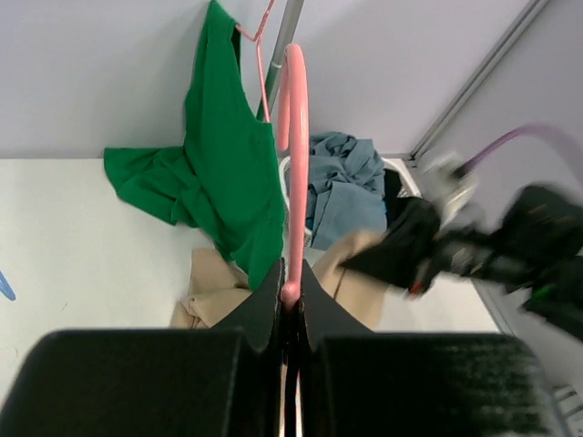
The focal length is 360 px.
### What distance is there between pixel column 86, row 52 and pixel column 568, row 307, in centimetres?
76.5 cm

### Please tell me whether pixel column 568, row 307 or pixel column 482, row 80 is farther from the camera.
Pixel column 482, row 80

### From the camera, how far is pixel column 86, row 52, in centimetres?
59.6 cm

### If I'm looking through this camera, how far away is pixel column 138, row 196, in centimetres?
73.6 cm

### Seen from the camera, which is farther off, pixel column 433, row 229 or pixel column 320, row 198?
Pixel column 320, row 198

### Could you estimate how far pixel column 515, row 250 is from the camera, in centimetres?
36.3 cm

